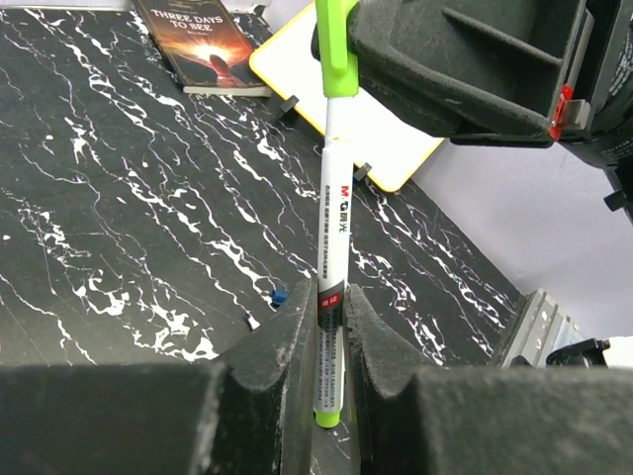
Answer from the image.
Question: Check whether the distance from the camera to the spot at pixel (247, 35) exceeds 40 centimetres.
Answer: Yes

Question: Check whether the distance from the camera to the spot at pixel (113, 191) exceeds 78 centimetres.
Answer: No

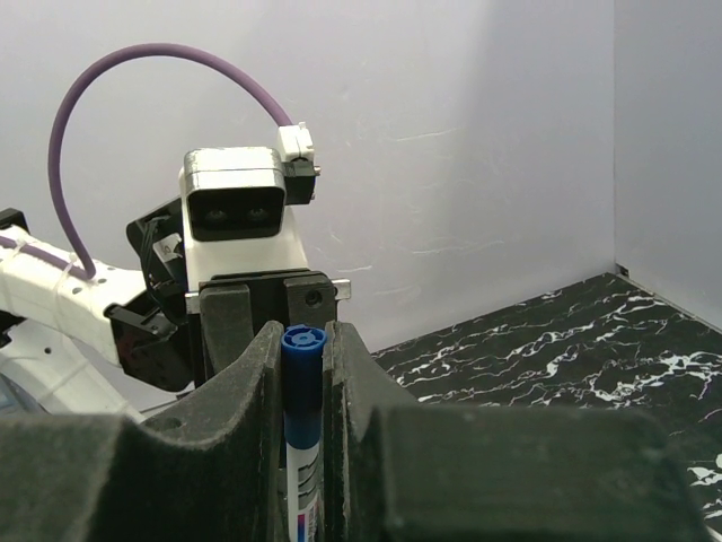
Question: Check whether the distance from the camera to the spot at pixel (9, 157) exceeds 90 centimetres.
Answer: No

Question: Check whether the distance from the camera to the spot at pixel (108, 308) exceeds 60 centimetres.
Answer: No

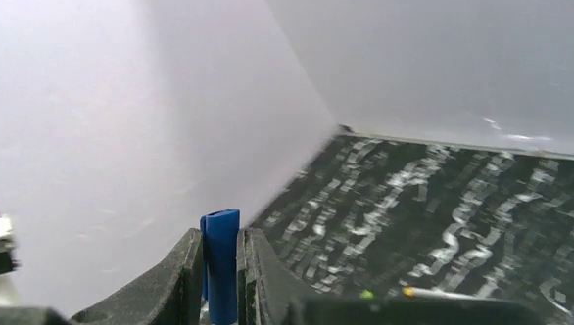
Question: Check whether the distance from the camera to the spot at pixel (558, 79) exceeds 96 centimetres.
Answer: No

Question: Check whether the distance from the camera to the spot at pixel (563, 71) exceeds 90 centimetres.
Answer: No

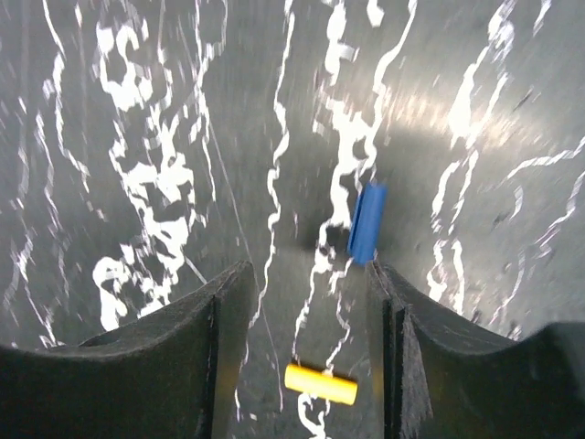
Question: Check whether the distance from the camera to the spot at pixel (197, 207) exceeds 10 centimetres.
Answer: Yes

Question: Check whether the distance from the camera to the spot at pixel (222, 288) exceeds 6 centimetres.
Answer: Yes

